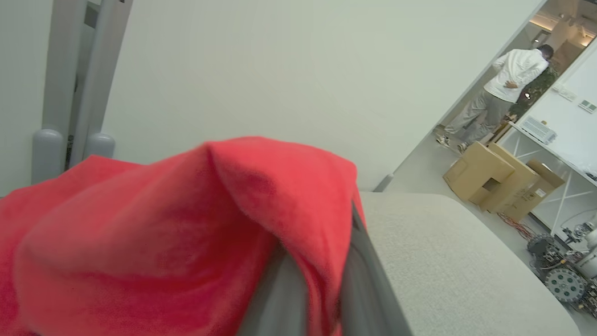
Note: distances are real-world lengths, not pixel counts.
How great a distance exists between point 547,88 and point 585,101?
348 mm

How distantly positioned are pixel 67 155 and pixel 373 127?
735 millimetres

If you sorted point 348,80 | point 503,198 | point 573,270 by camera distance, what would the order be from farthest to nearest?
point 503,198, point 573,270, point 348,80

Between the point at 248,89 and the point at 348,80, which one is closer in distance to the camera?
the point at 248,89

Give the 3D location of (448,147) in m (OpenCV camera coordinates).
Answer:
(1.729, -0.239, 3.123)

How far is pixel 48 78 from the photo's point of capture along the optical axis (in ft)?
1.44

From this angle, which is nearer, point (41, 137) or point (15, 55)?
point (15, 55)

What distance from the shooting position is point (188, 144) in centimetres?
62.8

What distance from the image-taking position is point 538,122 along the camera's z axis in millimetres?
2648

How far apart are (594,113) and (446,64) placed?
107.76 inches

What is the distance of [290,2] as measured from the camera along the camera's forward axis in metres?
0.52

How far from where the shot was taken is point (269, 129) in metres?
0.69

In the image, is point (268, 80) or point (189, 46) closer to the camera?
point (189, 46)

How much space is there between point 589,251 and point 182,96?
2417mm

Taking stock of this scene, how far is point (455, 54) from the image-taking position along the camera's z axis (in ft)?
2.56

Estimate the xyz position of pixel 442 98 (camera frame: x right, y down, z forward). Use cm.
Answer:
(47.1, -22.9, 89.3)

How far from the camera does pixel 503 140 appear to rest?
111.14 inches

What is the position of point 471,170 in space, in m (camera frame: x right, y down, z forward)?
(1.414, 0.016, 2.175)

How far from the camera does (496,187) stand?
209.3cm

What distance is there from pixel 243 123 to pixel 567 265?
2219mm

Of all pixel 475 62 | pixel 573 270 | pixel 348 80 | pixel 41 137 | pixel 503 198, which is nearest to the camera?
pixel 41 137

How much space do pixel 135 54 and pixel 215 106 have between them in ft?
0.54

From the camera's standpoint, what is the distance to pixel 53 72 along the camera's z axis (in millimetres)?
438
